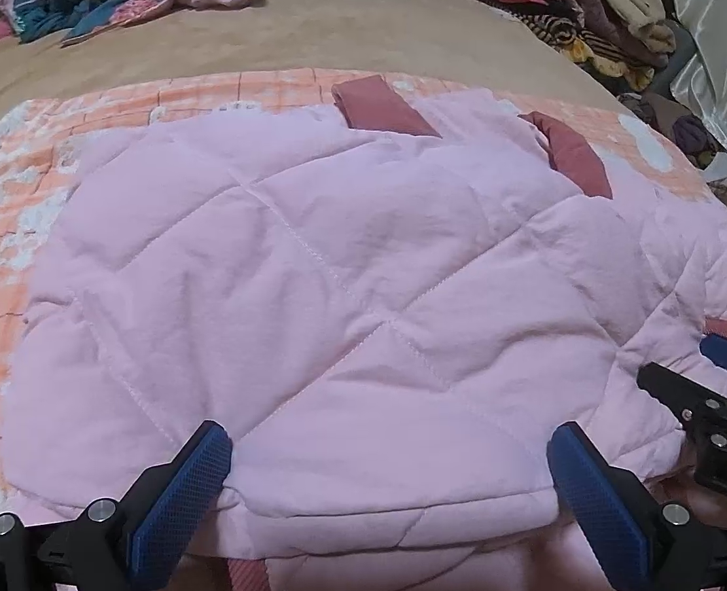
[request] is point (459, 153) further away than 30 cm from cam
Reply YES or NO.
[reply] NO
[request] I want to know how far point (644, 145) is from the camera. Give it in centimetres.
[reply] 47.5 cm
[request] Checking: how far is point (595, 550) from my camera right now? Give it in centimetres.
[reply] 6.6 cm
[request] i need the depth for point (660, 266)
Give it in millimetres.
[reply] 170 mm
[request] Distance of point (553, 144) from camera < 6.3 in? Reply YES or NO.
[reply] NO
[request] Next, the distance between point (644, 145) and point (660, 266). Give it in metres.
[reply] 0.461 m
